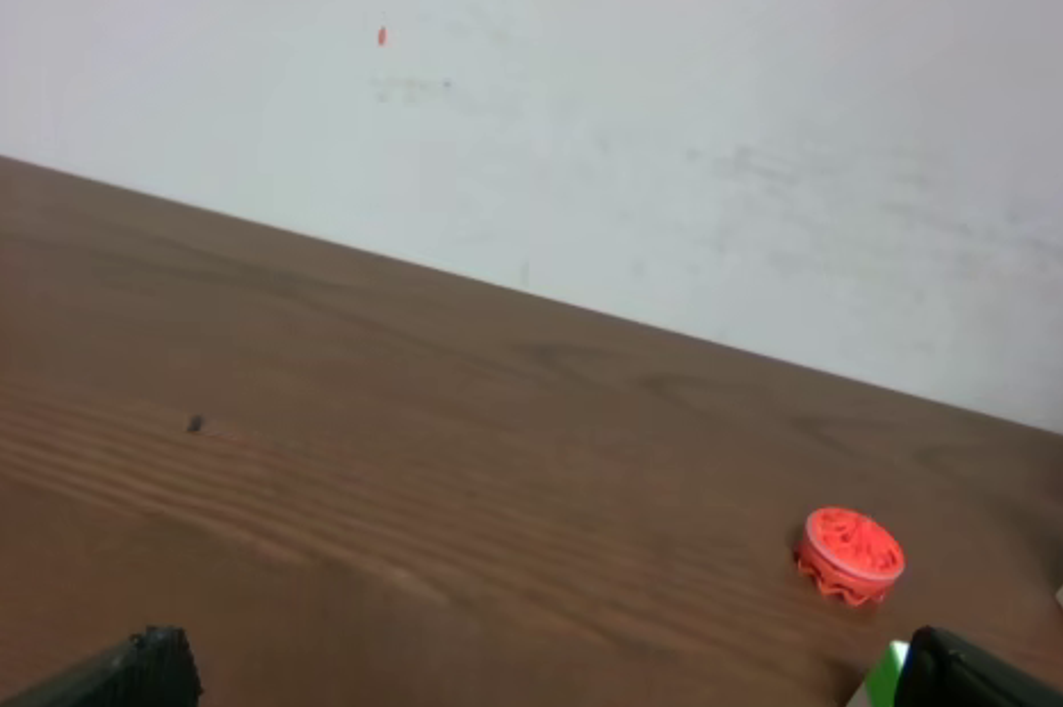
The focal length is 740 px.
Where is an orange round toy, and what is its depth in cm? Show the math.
Pixel: (851, 555)
Edges: (805, 540), (897, 574)
Apparent size = sqrt((897 - 805)^2 + (574 - 540)^2) = 98 px
Physical size ≈ 4.8 cm
Distance = focal length * physical size / apparent size = 740 * 4.8 / 98 = 36.2 cm
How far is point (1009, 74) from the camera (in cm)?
48.8
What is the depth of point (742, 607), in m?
0.361
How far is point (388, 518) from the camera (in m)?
0.360
